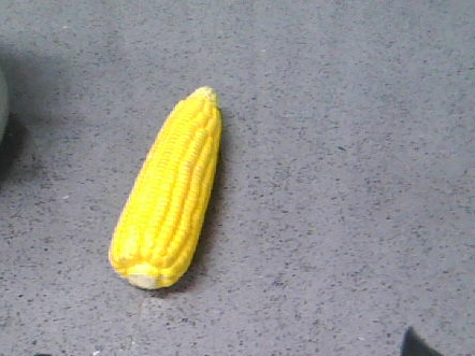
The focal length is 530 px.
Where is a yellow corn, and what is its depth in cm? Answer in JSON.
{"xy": [156, 233], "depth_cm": 31.2}
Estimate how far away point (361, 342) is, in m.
0.31
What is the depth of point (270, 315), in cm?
32.4
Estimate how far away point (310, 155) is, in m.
0.41
